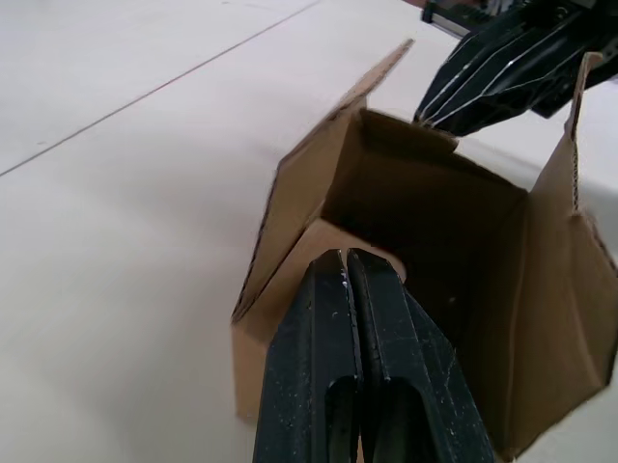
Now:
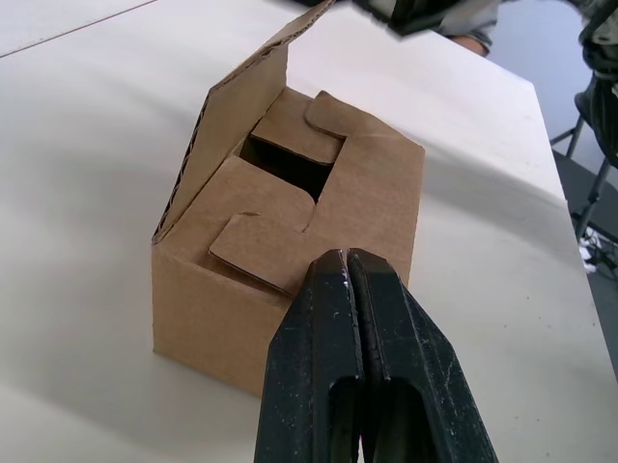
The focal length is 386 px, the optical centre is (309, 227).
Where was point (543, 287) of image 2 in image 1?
out of view
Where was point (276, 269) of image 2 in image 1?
hidden
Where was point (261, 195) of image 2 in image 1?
hidden
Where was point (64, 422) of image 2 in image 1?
out of view
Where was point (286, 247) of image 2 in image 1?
hidden
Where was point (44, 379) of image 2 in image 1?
[148, 440]
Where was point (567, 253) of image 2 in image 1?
out of view
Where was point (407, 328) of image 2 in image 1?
on the gripper
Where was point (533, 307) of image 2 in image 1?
out of view
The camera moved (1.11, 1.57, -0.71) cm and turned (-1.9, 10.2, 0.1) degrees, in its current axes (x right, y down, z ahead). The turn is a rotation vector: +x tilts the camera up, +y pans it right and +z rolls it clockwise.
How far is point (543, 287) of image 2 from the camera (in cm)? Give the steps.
Same point in image 1: out of view, so can't triangulate
Estimated depth ≈ 24.3 cm
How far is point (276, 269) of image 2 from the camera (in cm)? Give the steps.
Same point in image 1: hidden, so can't triangulate
Estimated depth ≈ 9.5 cm
